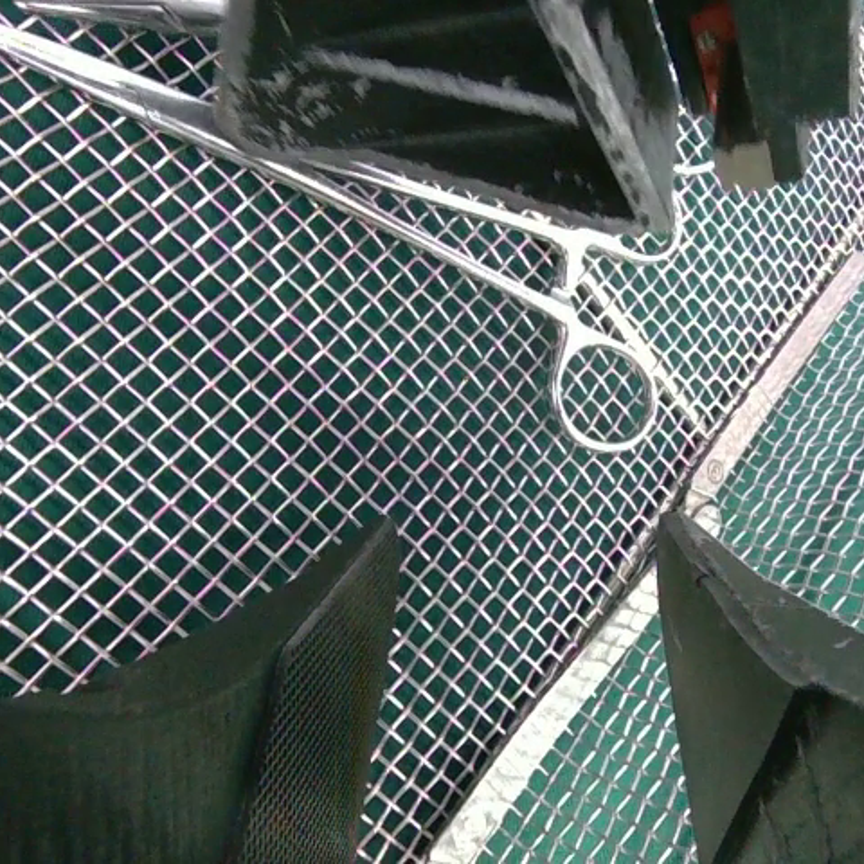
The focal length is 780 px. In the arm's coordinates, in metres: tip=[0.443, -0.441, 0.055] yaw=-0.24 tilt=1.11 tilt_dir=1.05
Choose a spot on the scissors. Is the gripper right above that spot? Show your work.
Scissors: at (119, 89)
Where the gripper would land: (471, 536)
Error right in the picture ~ -0.077 m
Error up in the picture ~ 0.078 m
Picture right, in the arm's axes = (cos(yaw), sin(yaw)) = (cos(-0.24), sin(-0.24)) = (0.971, -0.238)
Picture up, in the arm's axes = (-sin(yaw), cos(yaw)) = (0.238, 0.971)
Move = error right * picture right + error up * picture up = -0.077 * (0.971, -0.238) + 0.078 * (0.238, 0.971) = (-0.056, 0.094) m
Goal = tip + move = (0.443, -0.441) + (-0.056, 0.094) = (0.387, -0.347) m
Length of the move = sqrt((-0.056)**2 + 0.094**2) = 0.109 m
Lined up (within 0.02 m)? 0.109 >= 0.02, so no
